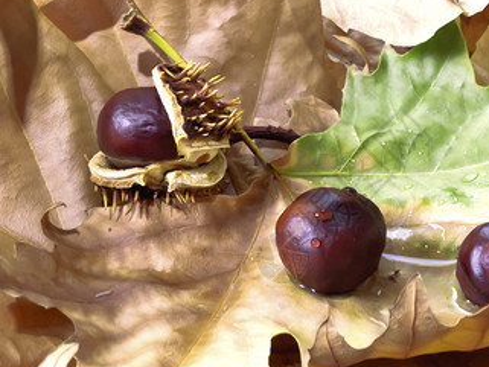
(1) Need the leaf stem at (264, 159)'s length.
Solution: Roughly 27 mm at its longest.
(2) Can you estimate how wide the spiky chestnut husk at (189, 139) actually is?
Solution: Maybe 42 mm.
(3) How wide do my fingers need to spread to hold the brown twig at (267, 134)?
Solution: roughly 4 mm
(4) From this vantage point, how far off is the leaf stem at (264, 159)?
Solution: Depth: 351 mm.
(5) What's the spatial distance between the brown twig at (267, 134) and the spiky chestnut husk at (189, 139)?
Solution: I'd say 32 mm.
